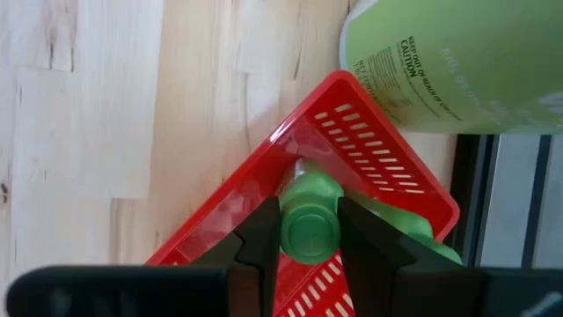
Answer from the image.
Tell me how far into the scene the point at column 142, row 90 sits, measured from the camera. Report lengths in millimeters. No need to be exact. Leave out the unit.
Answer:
168
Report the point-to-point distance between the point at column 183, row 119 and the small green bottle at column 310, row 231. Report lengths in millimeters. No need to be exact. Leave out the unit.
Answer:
117
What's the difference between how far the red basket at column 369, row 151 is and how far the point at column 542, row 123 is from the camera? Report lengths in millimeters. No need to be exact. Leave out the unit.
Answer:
65
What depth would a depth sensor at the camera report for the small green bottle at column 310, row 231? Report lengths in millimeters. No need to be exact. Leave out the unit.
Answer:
95
